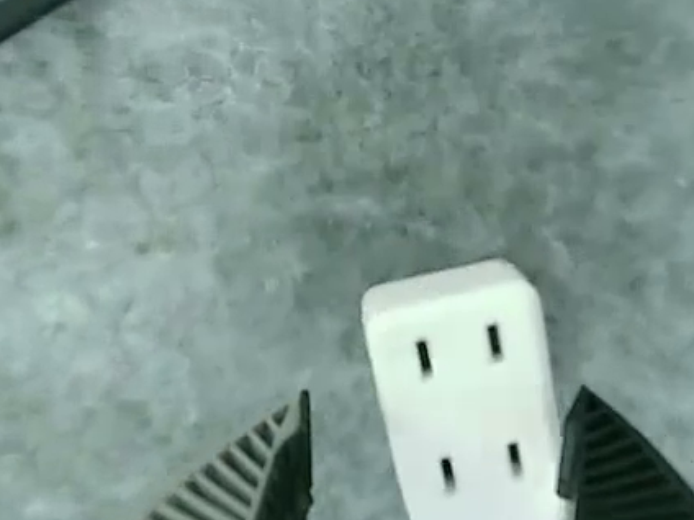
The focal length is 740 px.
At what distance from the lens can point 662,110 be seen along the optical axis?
0.443 ft

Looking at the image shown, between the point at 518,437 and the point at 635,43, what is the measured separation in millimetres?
74

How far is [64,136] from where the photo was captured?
13.1 centimetres

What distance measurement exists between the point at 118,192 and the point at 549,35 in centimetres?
8.1

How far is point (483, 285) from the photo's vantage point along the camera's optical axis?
0.411 ft

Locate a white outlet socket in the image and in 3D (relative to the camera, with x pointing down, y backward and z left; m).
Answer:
[465,411], at (0.027, -0.128, -0.021)

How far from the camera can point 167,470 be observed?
0.147 m

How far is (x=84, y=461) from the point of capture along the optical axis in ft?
0.478

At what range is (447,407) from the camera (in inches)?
5.04

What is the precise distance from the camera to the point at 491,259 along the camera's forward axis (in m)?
0.140

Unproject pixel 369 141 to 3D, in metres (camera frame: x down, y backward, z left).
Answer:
(-0.021, -0.134, -0.004)

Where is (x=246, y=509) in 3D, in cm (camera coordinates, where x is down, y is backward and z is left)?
(3.2, -9.4, 1.3)

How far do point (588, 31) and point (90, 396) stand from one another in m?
0.114

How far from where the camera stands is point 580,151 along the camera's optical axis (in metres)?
0.136

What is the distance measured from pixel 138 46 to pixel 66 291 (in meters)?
0.046
